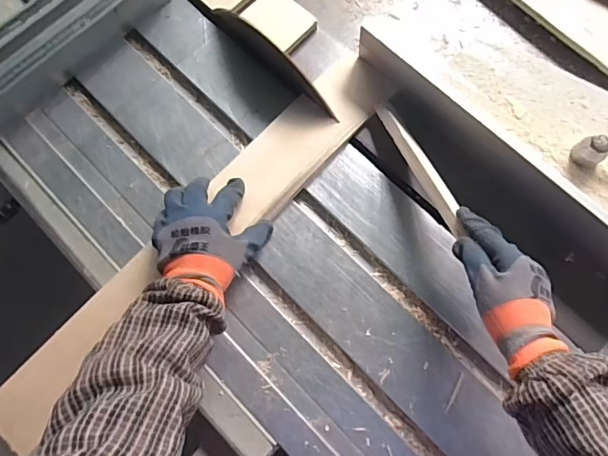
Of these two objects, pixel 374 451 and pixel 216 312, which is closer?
pixel 216 312

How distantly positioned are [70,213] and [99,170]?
0.213 ft

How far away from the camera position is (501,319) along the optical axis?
42.2cm

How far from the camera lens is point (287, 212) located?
1.935 ft

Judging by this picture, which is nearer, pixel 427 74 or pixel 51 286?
pixel 427 74

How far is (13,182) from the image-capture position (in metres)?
0.621

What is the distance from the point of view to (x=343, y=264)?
1.865 ft

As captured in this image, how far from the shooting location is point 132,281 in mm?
584

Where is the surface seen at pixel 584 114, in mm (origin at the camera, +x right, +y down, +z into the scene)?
(343, -139, 540)

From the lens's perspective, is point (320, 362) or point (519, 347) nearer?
point (519, 347)

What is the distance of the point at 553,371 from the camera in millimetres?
379

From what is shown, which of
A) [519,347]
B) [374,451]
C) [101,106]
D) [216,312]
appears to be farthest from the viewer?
[101,106]

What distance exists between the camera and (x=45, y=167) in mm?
629

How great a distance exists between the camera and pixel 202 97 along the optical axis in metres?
0.649

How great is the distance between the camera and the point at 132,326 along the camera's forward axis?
43.3cm

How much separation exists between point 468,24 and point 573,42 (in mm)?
142

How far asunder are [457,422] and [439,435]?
2.4 centimetres

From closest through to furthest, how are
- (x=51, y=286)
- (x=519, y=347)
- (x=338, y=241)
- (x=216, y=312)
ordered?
1. (x=519, y=347)
2. (x=216, y=312)
3. (x=338, y=241)
4. (x=51, y=286)

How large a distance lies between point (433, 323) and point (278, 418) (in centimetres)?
20.9

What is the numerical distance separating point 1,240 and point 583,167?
1310 millimetres

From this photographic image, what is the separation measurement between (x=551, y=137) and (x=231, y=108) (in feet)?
1.349

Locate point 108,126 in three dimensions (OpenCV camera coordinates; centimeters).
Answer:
(-26.7, -14.0, 64.1)

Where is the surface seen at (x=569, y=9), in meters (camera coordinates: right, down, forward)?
(0.365, -0.300, 0.598)
